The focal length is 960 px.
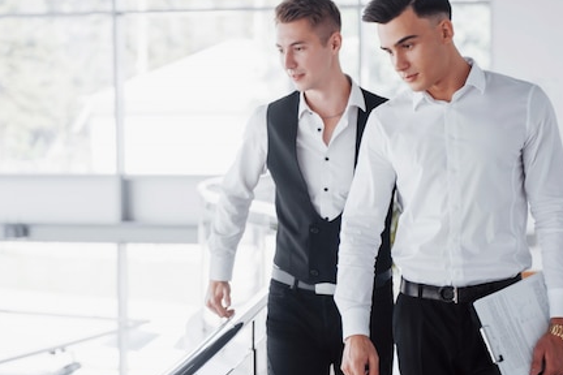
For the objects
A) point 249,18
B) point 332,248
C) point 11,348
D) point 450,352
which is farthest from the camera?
point 11,348

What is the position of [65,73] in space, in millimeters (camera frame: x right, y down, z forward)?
(-2498, -1321, 11080)

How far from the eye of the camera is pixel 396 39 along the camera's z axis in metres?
1.85

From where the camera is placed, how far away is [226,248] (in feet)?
8.09

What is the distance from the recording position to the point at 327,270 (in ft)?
7.39

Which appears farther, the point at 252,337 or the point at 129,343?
the point at 129,343

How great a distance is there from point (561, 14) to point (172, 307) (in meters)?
5.59

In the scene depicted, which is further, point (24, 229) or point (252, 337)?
point (24, 229)

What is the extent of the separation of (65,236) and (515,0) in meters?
5.74

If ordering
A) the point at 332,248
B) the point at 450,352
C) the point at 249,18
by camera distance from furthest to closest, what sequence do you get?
the point at 249,18 → the point at 332,248 → the point at 450,352

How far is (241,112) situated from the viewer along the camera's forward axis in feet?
35.4

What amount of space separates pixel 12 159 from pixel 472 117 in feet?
33.7

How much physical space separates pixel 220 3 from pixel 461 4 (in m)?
2.64

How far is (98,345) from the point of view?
471 inches

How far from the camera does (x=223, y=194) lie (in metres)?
2.48

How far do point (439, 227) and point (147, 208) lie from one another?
9324 millimetres

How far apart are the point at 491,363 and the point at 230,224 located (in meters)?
0.86

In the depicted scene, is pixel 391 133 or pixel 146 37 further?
pixel 146 37

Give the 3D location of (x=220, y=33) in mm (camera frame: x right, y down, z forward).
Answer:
(-672, -1712, 10606)

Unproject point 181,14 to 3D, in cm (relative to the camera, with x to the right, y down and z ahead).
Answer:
(-111, -192, 1065)

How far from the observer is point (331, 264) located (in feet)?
7.40

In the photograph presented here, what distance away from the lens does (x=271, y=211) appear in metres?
4.31

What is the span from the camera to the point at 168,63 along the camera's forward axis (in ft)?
35.3
